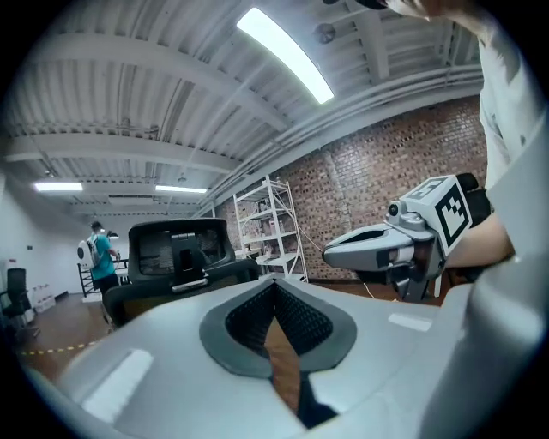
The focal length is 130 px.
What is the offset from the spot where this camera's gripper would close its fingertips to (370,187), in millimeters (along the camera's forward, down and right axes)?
(1648, -520, 1494)

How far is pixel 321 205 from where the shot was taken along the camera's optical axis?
2.292m

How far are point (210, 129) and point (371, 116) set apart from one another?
2.896 m

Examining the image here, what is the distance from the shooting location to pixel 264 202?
9.911ft

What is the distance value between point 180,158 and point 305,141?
100.33 inches

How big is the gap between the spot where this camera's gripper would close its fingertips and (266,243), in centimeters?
315.8

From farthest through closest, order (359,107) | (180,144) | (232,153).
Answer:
(232,153)
(180,144)
(359,107)

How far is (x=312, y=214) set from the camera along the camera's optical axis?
240.5 cm

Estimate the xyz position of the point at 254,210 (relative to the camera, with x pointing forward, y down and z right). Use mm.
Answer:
(3355, -165, -546)

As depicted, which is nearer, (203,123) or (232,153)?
(203,123)

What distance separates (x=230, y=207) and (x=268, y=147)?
8.255ft

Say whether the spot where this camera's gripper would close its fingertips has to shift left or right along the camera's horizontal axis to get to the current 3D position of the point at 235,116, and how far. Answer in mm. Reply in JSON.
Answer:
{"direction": "left", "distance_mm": 692}

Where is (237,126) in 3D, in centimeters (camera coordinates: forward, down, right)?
(210.0, -170.6, -71.6)

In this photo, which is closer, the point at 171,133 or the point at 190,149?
the point at 171,133

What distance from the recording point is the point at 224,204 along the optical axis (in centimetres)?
448.4

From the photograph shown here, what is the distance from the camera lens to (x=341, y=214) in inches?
81.15

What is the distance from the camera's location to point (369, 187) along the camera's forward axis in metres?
1.765

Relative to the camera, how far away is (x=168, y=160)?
197.3 centimetres

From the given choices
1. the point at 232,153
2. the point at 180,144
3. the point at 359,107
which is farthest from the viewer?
the point at 232,153

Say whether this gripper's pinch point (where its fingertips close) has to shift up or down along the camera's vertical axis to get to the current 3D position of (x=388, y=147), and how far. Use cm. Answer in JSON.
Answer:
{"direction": "up", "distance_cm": 115.7}

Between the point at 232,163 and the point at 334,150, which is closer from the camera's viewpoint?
the point at 334,150

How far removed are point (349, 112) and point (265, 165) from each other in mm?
2140

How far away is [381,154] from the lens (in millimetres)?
1595

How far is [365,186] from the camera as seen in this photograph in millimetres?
1797

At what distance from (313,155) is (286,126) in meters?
0.760

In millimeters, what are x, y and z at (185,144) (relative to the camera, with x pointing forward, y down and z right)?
(2131, -1479, -1825)

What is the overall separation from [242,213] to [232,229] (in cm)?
83.9
